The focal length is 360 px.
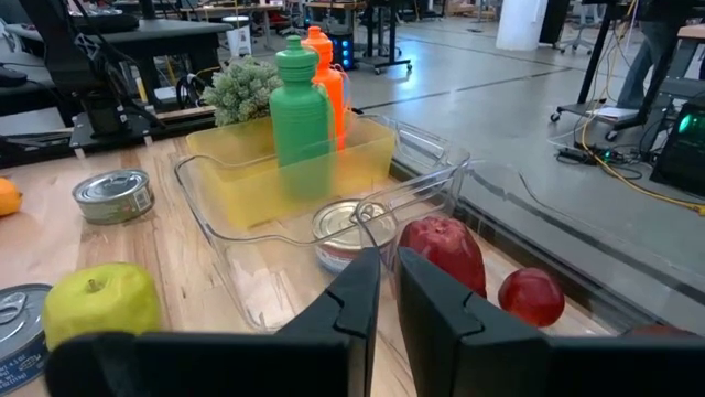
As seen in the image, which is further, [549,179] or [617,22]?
[617,22]

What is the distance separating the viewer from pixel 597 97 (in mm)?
3308

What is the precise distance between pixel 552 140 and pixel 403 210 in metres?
3.012

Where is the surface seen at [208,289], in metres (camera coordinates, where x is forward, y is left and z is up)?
(0.347, 0.140, -0.086)

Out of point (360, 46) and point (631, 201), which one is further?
point (360, 46)

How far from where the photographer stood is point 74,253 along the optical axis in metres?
0.396

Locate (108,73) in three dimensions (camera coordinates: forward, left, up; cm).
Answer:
(59.8, 41.2, 21.4)

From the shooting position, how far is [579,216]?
6.387 ft

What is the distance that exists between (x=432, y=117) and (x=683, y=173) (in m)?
1.843

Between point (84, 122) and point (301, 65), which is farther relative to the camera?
point (84, 122)

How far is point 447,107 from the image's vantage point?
3.596 meters

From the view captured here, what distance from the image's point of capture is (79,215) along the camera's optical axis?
46.2cm

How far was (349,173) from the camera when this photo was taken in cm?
47.9

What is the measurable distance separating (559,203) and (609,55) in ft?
6.158

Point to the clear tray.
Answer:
(434, 175)

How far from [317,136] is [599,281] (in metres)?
0.327

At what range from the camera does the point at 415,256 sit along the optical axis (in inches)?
3.86

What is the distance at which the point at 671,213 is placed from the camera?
6.373ft
